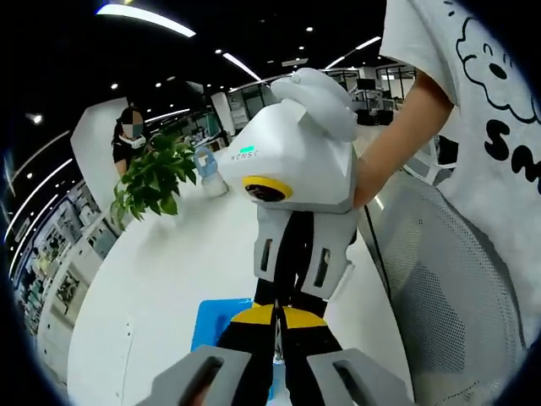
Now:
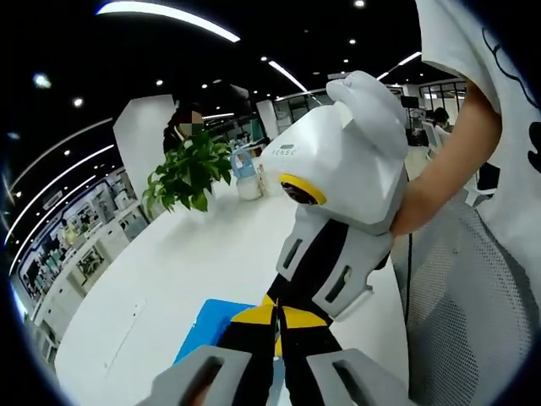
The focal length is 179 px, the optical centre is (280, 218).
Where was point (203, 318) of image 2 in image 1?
[201, 320]
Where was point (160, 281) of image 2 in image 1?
[145, 293]
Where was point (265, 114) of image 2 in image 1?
[219, 107]
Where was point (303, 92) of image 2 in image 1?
[257, 81]
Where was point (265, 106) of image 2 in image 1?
[219, 98]
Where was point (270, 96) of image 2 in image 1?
[224, 88]
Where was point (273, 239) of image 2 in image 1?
[248, 233]
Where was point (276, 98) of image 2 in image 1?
[230, 89]
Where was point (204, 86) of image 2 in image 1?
[157, 85]
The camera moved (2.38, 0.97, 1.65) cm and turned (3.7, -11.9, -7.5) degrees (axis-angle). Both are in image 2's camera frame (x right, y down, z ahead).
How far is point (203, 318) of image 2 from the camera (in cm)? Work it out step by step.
Same point in image 1: (201, 320)
Lens distortion: too large to triangulate
Depth by eye: about 23.5 cm
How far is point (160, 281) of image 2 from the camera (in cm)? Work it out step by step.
Same point in image 1: (145, 293)
Lens distortion: too large to triangulate
Depth by eye: about 40.9 cm
